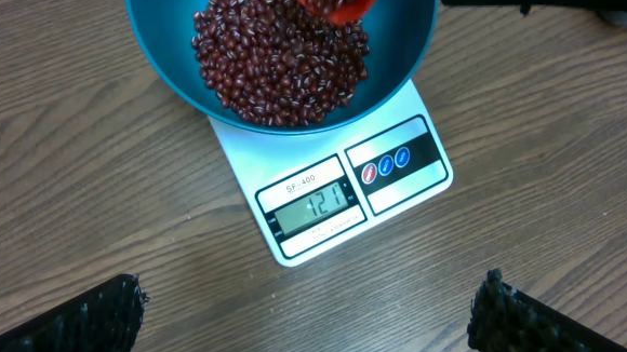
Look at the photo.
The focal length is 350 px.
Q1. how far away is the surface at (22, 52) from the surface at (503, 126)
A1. 39 cm

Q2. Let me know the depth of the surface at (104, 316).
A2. 8 cm

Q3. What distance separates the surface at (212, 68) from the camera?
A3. 23 cm

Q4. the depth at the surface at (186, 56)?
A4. 23 cm

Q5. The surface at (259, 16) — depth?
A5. 24 cm

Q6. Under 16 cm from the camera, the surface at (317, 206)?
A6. no

